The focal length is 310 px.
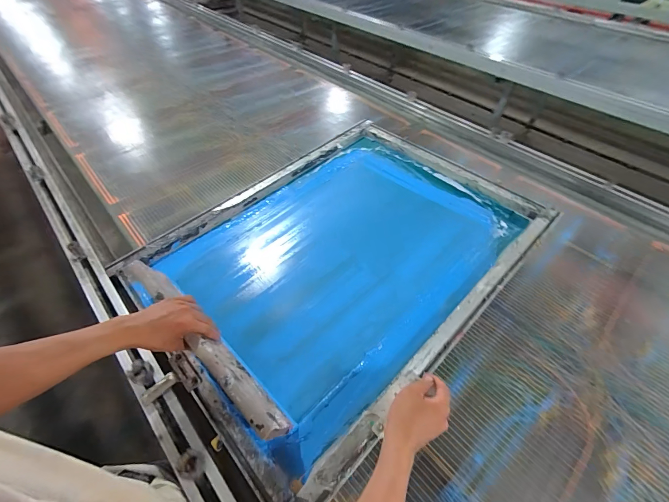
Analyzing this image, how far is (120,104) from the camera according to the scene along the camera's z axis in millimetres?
1308

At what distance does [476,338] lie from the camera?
0.674 m

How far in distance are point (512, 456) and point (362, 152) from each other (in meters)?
0.878

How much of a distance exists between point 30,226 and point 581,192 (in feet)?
9.283

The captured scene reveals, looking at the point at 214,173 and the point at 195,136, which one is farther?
the point at 195,136

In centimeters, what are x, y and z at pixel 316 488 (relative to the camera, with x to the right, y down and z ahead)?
(-2.7, 35.0, 46.3)

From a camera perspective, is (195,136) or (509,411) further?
(195,136)

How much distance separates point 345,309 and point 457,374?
26.0 cm

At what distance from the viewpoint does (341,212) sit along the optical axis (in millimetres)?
891

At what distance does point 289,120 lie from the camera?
1.322 metres

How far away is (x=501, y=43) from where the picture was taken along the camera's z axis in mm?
2206

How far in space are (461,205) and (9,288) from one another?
2414 millimetres

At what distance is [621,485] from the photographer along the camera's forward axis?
51.7 centimetres

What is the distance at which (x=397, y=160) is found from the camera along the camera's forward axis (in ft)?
3.310

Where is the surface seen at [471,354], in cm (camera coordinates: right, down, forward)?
(28.6, 21.5, 65.4)

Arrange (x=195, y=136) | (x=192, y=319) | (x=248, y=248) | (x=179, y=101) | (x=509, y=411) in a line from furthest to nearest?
(x=179, y=101), (x=195, y=136), (x=248, y=248), (x=509, y=411), (x=192, y=319)

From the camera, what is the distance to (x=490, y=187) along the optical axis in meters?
0.870

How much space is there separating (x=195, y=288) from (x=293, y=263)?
23.1cm

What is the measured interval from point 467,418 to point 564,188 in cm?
85.5

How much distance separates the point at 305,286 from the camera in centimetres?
73.9

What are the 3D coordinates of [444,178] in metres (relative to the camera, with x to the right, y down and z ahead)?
(0.330, -0.219, 0.943)

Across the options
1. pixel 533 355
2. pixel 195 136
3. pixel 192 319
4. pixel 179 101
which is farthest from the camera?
pixel 179 101

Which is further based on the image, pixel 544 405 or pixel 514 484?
pixel 544 405
